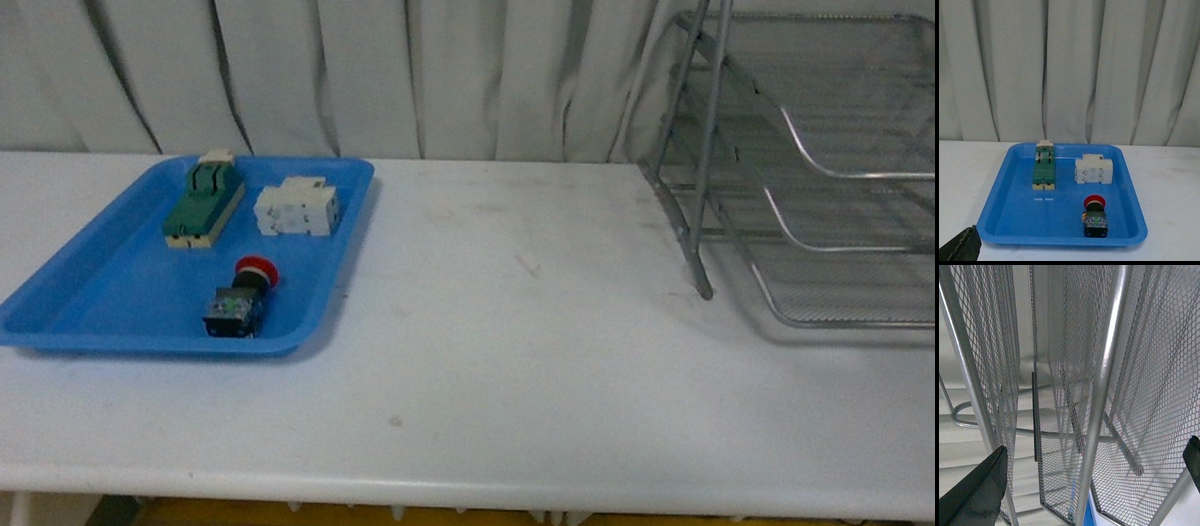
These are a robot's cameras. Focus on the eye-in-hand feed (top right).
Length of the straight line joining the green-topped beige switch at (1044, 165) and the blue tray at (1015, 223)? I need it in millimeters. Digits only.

152

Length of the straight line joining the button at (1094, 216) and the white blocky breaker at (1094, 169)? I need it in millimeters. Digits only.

145

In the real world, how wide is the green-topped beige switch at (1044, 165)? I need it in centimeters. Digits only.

4.2

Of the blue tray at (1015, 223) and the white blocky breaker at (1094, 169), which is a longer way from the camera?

white blocky breaker

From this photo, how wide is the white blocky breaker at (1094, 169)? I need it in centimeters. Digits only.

7.6

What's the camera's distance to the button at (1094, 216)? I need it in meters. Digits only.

0.464

